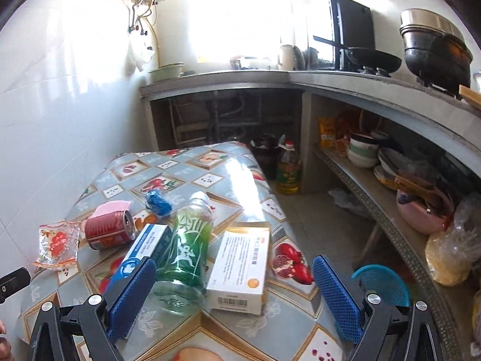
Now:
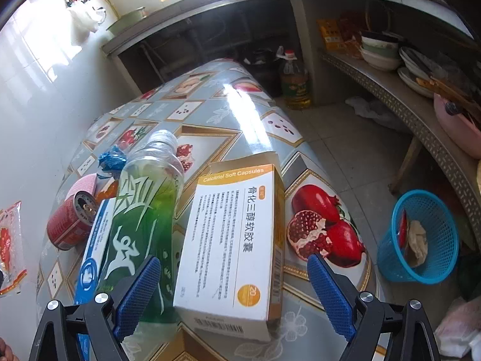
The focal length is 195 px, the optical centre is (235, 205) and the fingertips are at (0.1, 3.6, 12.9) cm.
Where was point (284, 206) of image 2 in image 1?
[271, 251]
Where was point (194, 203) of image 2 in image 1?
[223, 240]
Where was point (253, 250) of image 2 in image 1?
[256, 264]
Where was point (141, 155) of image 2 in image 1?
[192, 204]
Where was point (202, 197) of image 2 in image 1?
[229, 237]
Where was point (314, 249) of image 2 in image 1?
[285, 273]
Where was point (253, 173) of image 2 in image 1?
[258, 230]
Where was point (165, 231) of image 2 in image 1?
[205, 249]
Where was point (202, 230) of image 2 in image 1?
[228, 253]
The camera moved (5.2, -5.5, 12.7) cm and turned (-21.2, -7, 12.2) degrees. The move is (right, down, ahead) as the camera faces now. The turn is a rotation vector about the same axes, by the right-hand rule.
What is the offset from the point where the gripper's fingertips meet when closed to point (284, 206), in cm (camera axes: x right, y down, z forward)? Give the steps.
In image 1: (271, 251)
Lens distortion: too large to triangulate
Estimated depth ≈ 15.8 cm
Right of the camera = (x - centre x) · depth / focal length = (284 - 235) · 15.8 / 195 = 4.0 cm
Down from the camera = (y - centre y) · depth / focal length = (206 - 205) · 15.8 / 195 = 0.1 cm
From the fingertips = (right, down, depth) - fingertips = (4.0, 0.1, 15.8) - (0.1, 3.6, 12.9) = (3.9, -3.5, 2.9) cm
Between the fingers? no
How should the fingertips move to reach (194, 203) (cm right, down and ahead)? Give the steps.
In image 1: (223, 240)
Lens distortion: small
With the camera's turn undone = (223, 240) rotated by (21.2, 7, -12.2) degrees = (247, 167)
Shift in x = 247 - 194 = 53 px
Pixels from centre = 247 - 235 = 12 px
Depth = (focal length · move right - pixels from centre · move ahead) / shift = (195 · 5.2 - 12 · 12.7) / 53 = (1014 - 152.4) / 53 = 861.6 / 53 = 16.3 cm
Right of the camera = (x - centre x) · depth / focal length = (194 - 235) · 16.3 / 195 = -3.4 cm
Down from the camera = (y - centre y) · depth / focal length = (203 - 205) · 16.3 / 195 = -0.2 cm
From the fingertips = (right, down, depth) - fingertips = (-3.4, -0.2, 16.3) - (0.1, 3.6, 12.9) = (-3.5, -3.8, 3.4) cm
Between the fingers? no
